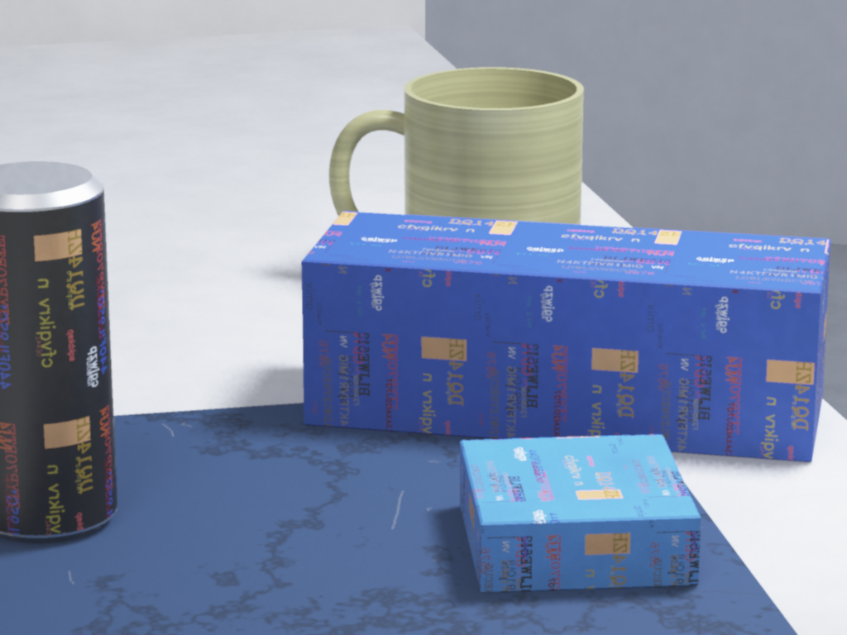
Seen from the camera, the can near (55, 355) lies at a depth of 93 cm.
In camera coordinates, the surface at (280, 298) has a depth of 123 cm.
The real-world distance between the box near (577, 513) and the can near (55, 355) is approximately 20 cm.
